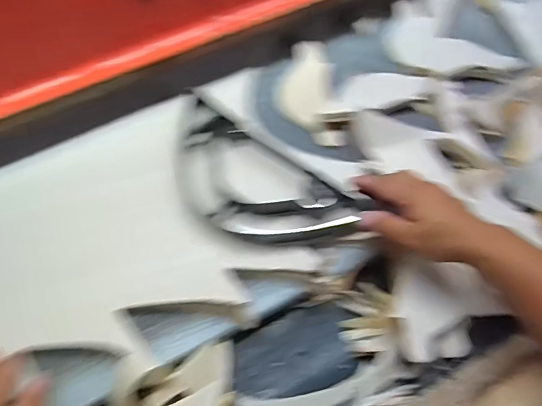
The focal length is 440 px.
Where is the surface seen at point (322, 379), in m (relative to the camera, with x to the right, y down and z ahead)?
(0.054, 0.183, 0.463)

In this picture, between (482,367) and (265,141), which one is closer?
(482,367)

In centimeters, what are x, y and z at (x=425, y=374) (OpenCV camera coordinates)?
(16.0, 17.7, 45.9)

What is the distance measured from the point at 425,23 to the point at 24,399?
66.0 centimetres

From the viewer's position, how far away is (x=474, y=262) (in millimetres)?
427

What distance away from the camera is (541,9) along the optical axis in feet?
2.012

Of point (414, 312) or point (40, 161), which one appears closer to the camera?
point (414, 312)

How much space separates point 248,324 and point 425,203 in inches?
8.48

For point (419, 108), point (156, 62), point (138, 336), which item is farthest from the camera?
point (419, 108)

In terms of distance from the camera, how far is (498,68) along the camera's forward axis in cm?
60.6

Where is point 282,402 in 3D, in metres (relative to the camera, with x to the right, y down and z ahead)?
(0.012, 0.205, 0.457)

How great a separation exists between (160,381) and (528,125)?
547mm

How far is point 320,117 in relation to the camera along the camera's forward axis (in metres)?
0.563

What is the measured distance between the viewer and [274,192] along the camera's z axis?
0.498 meters

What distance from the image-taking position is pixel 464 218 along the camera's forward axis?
1.405 feet

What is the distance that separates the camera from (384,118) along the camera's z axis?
540 millimetres

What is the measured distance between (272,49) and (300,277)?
0.337 m

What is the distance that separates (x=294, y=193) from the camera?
0.494m

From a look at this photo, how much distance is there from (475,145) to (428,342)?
0.256m

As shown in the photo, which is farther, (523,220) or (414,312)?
(523,220)

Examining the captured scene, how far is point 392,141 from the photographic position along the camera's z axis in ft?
1.770

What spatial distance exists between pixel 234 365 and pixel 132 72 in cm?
35.4

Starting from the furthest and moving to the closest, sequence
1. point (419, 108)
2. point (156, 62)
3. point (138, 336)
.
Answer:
point (419, 108)
point (156, 62)
point (138, 336)
